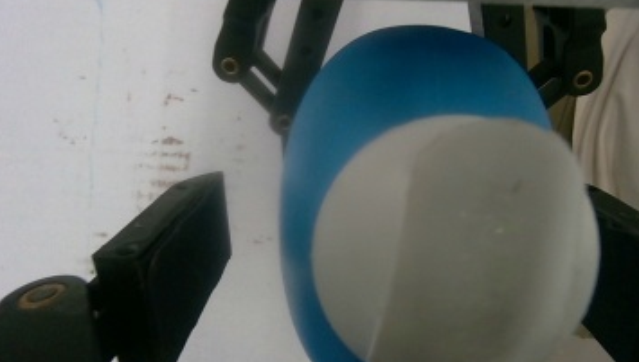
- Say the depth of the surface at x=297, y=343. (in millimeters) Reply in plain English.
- The surface at x=297, y=343 sits about 325 mm away.
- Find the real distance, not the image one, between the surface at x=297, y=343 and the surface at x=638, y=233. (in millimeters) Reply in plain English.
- It's about 292 mm.
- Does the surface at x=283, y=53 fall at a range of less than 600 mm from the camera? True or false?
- True
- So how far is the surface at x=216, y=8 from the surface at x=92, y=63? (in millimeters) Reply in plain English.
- The distance is about 107 mm.
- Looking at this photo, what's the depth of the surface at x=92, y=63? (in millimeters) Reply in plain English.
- Its depth is about 311 mm.
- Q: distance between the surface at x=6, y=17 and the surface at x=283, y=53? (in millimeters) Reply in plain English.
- 215 mm or so.
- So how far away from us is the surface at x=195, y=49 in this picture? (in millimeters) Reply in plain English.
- It's about 307 mm away.
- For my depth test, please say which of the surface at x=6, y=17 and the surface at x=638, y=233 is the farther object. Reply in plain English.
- The surface at x=6, y=17 is more distant.
